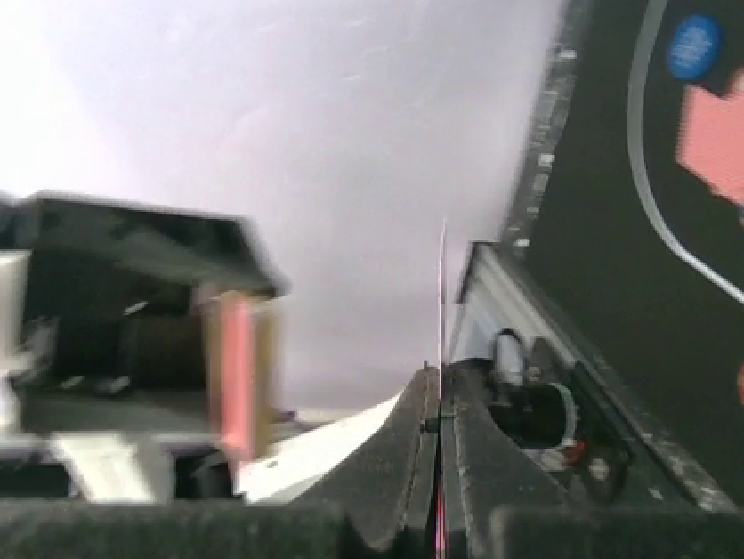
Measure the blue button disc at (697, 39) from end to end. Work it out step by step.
Real size ~ 4.8 cm
Edge pixels: (684, 78), (705, 16)
Apparent size = sqrt((705 - 684)**2 + (78 - 16)**2) = 65 px
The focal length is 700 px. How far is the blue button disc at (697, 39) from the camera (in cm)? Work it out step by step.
Distance = focal length * real size / apparent size = 700 * 4.8 / 65 = 51.7 cm
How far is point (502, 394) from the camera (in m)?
0.646
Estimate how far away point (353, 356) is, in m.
0.968
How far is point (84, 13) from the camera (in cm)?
66.9
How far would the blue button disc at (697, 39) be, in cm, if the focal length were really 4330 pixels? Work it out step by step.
Distance = focal length * real size / apparent size = 4330 * 4.8 / 65 = 319.8 cm
